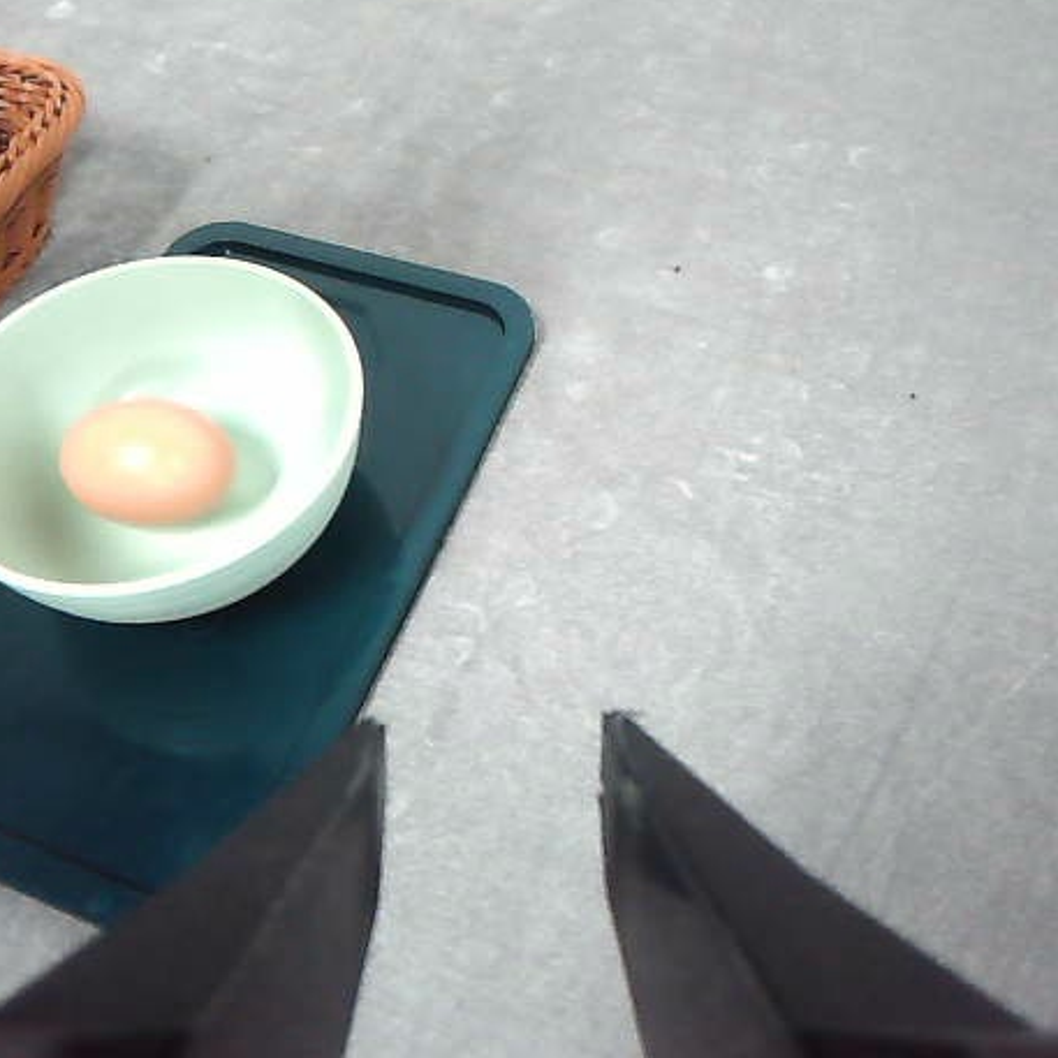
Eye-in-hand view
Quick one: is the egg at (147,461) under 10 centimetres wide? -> yes
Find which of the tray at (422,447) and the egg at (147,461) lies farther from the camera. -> the tray
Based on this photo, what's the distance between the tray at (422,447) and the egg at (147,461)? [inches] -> 3.9 inches
